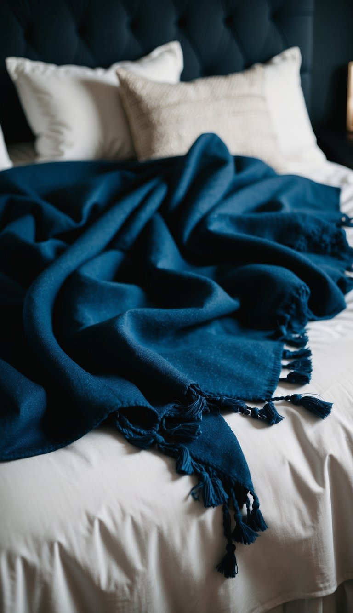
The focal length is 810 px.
[request] How far does the tassel at (230, 547) lie from the point of view of this shot? Measure in inches.
[reply] 47 inches
